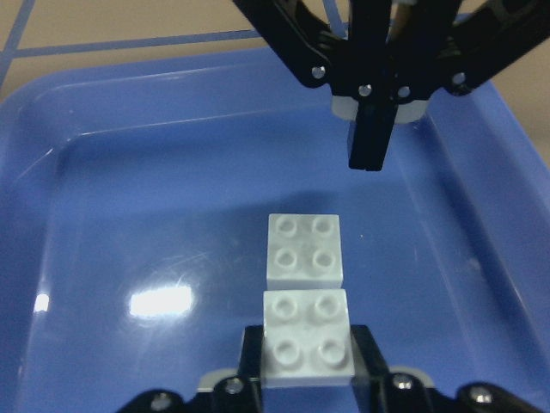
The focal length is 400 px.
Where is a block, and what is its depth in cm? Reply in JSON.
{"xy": [306, 352], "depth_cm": 13.9}
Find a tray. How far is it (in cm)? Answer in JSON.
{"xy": [146, 172], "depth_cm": 22.5}
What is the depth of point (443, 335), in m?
0.174
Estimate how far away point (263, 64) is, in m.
0.227
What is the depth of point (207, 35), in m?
0.295
